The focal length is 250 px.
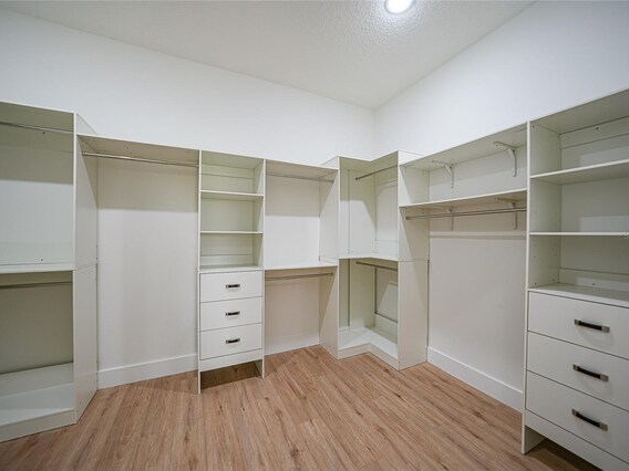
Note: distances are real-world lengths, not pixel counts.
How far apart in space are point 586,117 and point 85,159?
3.38 meters

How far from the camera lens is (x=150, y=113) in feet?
7.35

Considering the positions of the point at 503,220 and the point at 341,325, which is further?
the point at 341,325

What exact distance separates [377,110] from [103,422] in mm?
4130

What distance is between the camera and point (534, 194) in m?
1.56

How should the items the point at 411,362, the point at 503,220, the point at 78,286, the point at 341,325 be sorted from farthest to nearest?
the point at 341,325 → the point at 411,362 → the point at 503,220 → the point at 78,286

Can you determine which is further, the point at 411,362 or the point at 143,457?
the point at 411,362

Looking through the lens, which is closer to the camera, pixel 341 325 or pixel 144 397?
pixel 144 397

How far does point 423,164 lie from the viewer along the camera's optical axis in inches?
95.6

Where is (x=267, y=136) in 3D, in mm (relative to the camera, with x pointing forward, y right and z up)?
(2723, -521, 1087)

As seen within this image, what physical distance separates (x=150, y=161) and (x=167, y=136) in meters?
0.35

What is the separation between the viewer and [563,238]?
1719 mm

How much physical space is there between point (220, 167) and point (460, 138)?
2.31 meters

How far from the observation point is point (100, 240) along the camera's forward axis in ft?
6.91

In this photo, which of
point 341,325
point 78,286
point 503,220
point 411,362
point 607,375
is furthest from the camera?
point 341,325

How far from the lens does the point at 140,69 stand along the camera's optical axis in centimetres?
221

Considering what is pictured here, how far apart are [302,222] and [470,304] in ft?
6.00

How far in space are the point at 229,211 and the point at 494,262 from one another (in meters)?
2.44

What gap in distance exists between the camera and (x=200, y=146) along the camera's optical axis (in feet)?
7.93

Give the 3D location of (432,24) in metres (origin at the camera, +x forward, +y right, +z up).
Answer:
(2.02, 0.94, 1.69)

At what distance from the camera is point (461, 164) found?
235 cm

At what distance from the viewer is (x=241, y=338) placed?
220 cm

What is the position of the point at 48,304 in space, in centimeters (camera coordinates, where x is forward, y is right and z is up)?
(192, -211, -55)
